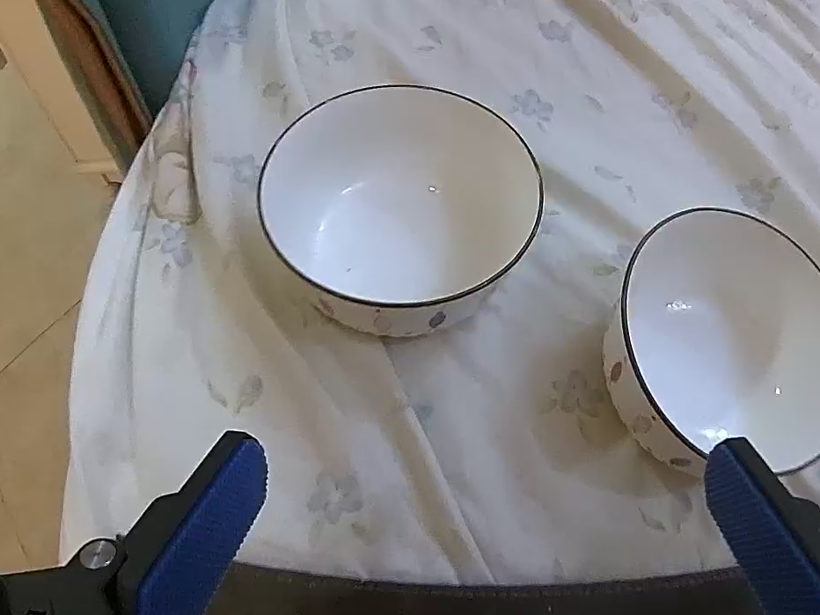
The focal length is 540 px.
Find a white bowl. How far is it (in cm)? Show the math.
Location: (399, 197)
Endpoints: (302, 279), (505, 121)
Span in the image = √((505 − 302)² + (279 − 121)²) = 257 px
Actual span ≈ 11.5 cm
Distance = focal length × actual span ÷ span in the image = 540 × 11.5 ÷ 257 = 24.2 cm
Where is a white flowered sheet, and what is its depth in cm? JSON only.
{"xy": [678, 54], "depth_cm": 33.2}
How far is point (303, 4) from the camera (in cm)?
30.8
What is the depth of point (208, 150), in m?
0.249
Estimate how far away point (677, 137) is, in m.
0.301
